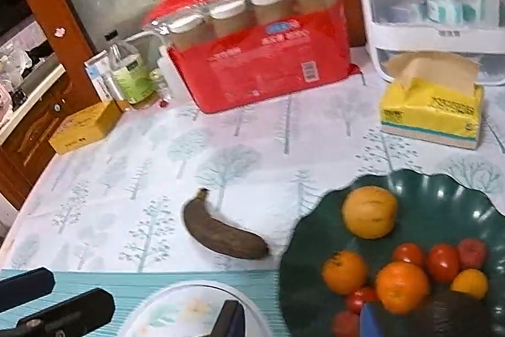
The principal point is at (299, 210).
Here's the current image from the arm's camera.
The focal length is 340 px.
1. Along the camera axes (x right, y up, z backward), how far is the dark avocado from the camera in each direction? Give signed values in m.
(0.113, -0.074, -0.222)
2. With axes x right, y up, z backward, give the vector in m that goes from the camera to the overripe dark brown banana.
(-0.084, -0.014, -0.355)
